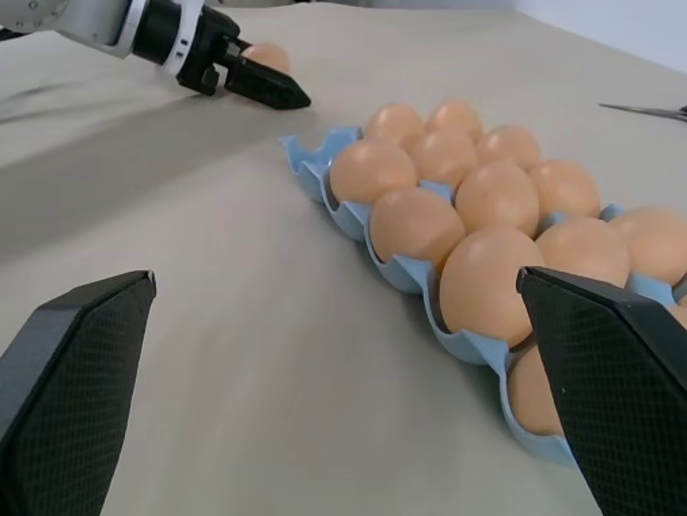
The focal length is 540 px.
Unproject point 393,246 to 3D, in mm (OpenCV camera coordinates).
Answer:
(22, -6, 247)

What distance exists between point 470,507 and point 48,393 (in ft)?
0.533

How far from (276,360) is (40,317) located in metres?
0.161

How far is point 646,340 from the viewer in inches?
2.78

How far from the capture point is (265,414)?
20.5 centimetres

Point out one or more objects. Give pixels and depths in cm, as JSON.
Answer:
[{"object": "carton", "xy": [304, 155], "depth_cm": 32.5}]

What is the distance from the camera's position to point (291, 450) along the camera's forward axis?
0.194m

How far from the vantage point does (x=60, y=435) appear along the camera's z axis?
0.063 metres

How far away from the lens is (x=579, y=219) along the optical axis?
255mm

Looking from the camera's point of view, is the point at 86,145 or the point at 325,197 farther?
the point at 86,145

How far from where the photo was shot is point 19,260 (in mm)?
258

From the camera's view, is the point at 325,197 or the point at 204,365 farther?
the point at 325,197

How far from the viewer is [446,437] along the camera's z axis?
20.8cm

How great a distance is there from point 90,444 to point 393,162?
0.746ft

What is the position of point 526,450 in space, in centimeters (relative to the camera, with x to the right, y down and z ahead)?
(6.9, 7.2, 20.8)

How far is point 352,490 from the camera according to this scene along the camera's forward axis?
185 millimetres

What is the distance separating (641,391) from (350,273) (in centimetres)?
21.8

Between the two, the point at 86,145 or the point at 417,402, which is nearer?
the point at 417,402
